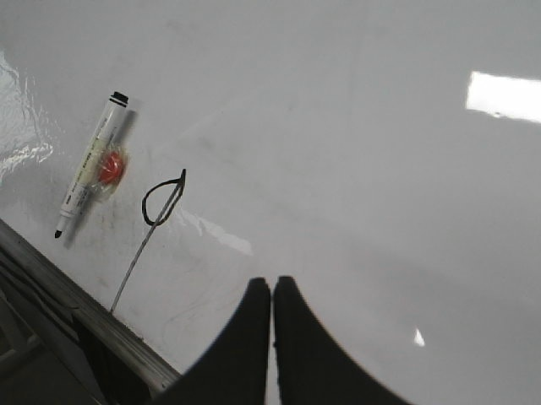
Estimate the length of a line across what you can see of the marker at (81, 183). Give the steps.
True size: about 14.5 cm
Endpoints: (58, 237), (122, 94)
Apparent size = sqrt((122 - 58)^2 + (237 - 94)^2) = 157 px
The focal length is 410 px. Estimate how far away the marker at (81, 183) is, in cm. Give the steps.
Distance = focal length * true size / apparent size = 410 * 14.5 / 157 = 37.9 cm
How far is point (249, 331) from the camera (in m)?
0.08
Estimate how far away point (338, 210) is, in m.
0.28
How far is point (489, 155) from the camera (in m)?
0.24
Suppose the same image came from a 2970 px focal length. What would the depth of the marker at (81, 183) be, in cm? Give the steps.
Distance = focal length * true size / apparent size = 2970 * 14.5 / 157 = 274.3 cm
